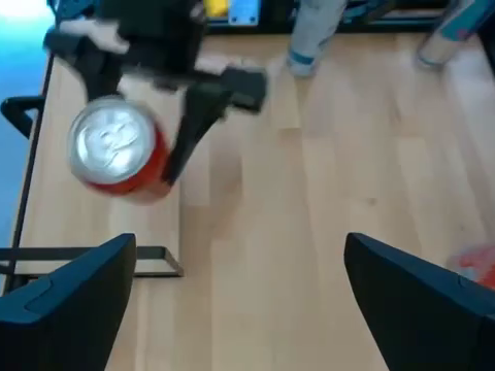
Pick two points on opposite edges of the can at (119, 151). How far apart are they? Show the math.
Real size ≈ 6.6 cm
Edge pixels: (119, 96), (119, 195)
Apparent size = 195 - 96 = 99 px
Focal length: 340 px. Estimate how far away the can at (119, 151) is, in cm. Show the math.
Depth = focal length × real size / apparent size = 340 × 6.6 / 99 = 22.7 cm
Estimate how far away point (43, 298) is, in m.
0.064
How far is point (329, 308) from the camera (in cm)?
41.9
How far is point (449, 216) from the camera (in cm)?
46.0
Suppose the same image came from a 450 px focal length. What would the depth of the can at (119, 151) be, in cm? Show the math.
Depth = focal length × real size / apparent size = 450 × 6.6 / 99 = 30.0 cm
